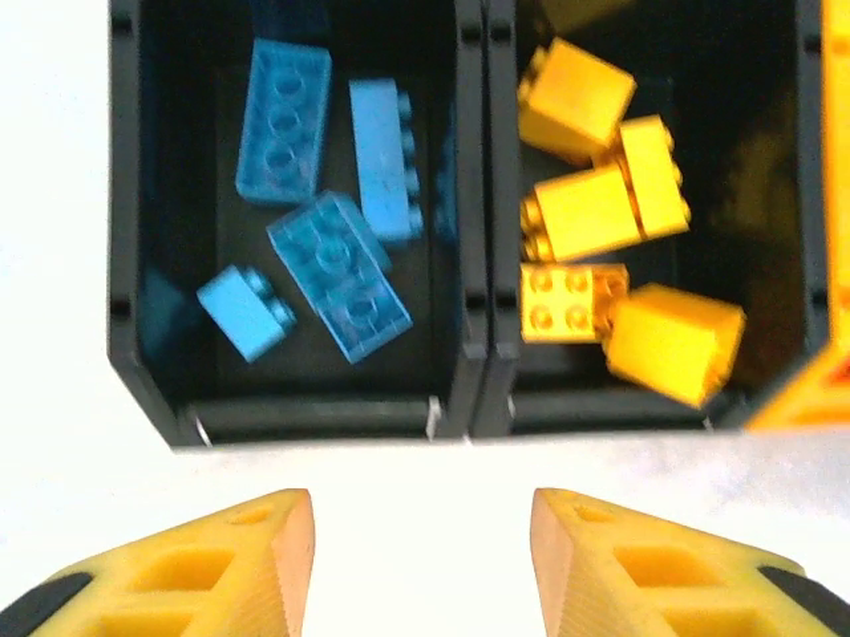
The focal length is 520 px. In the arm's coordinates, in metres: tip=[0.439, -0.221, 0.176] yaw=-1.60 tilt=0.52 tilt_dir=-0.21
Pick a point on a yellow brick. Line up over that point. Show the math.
Yellow brick: pixel (574, 96)
Going straight down, the gripper lands at: (389, 426)
Offset right in the picture ≈ 0.079 m
Offset up in the picture ≈ 0.137 m
Picture right, in the arm's axes = (cos(yaw), sin(yaw)) = (cos(-1.60), sin(-1.60)) = (-0.029, -1.000)
Picture up, in the arm's axes = (-sin(yaw), cos(yaw)) = (1.000, -0.029)
Move = offset right · picture right + offset up · picture up = 0.079 · (-0.029, -1.000) + 0.137 · (1.000, -0.029) = (0.135, -0.083) m
Target = tip + move = (0.439, -0.221) + (0.135, -0.083) = (0.574, -0.304) m
Length of the move = √(0.135² + (-0.083)²) = 0.158 m
Lined up before moving (within 0.02 m)? 0.158 ≥ 0.02, so no
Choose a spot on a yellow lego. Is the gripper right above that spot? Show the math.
Yellow lego: pixel (674, 339)
Going straight down, the gripper lands at: (389, 426)
Offset right in the picture ≈ 0.108 m
Offset up in the picture ≈ 0.034 m
Picture right, in the arm's axes = (cos(yaw), sin(yaw)) = (cos(-1.60), sin(-1.60)) = (-0.029, -1.000)
Picture up, in the arm's axes = (-sin(yaw), cos(yaw)) = (1.000, -0.029)
Move = offset right · picture right + offset up · picture up = 0.108 · (-0.029, -1.000) + 0.034 · (1.000, -0.029) = (0.031, -0.109) m
Target = tip + move = (0.439, -0.221) + (0.031, -0.109) = (0.470, -0.330) m
Length of the move = √(0.031² + (-0.109)²) = 0.113 m
Lined up (within 0.02 m)? 0.113 ≥ 0.02, so no
